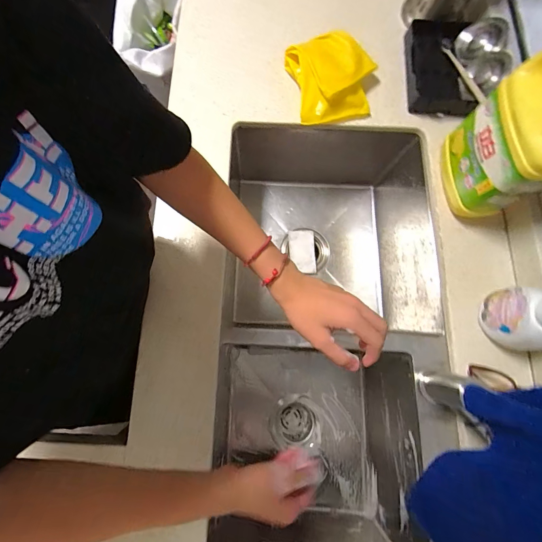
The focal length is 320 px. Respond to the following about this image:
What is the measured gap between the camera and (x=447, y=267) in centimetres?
56.6

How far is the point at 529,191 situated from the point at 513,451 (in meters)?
0.322

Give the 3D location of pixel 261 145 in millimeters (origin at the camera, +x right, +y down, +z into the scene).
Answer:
(-21, -265, 648)

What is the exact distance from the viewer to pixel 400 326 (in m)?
0.677

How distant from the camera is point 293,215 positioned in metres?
0.780

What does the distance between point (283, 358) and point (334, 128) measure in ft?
1.547

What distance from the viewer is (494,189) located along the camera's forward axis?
467 millimetres

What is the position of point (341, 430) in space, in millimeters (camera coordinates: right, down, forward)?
(134, 308, 679)

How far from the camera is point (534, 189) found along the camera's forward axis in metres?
0.448

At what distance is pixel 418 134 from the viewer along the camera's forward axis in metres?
0.606

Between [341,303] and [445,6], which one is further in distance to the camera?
[445,6]

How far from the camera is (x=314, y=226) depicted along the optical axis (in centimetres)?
77.7

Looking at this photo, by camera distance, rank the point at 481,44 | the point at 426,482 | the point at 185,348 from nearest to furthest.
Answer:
the point at 426,482 → the point at 185,348 → the point at 481,44

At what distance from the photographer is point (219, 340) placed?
0.497 meters

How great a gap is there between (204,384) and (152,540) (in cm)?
19.9

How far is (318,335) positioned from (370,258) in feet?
1.470

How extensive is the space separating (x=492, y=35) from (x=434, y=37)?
0.373 feet

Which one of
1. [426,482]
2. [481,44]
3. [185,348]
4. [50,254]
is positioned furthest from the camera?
[481,44]

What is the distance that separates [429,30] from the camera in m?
0.646

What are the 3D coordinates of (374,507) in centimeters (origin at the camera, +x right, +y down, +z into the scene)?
(18.6, 43.1, 65.7)

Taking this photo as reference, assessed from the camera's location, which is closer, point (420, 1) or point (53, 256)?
point (53, 256)

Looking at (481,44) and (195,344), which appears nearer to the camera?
(195,344)
